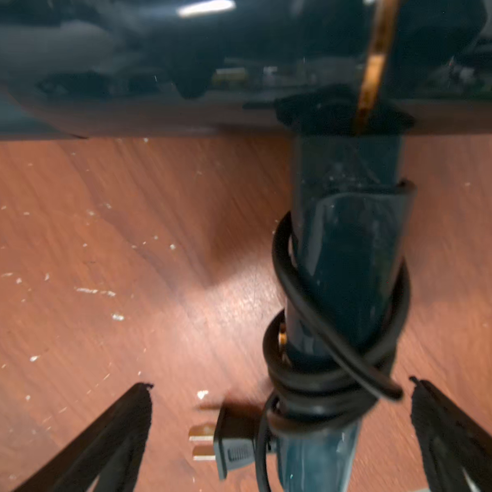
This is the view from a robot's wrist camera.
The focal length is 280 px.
In this wrist-cam shot, is the plug right of the fingers?
no
How far up or down in the gripper frame must the TCP shift to be aligned with the plug?
down: 5.5 centimeters
How far forward along the gripper's axis does the plug sit relative to the gripper's fingertips?
roughly 1.9 centimeters
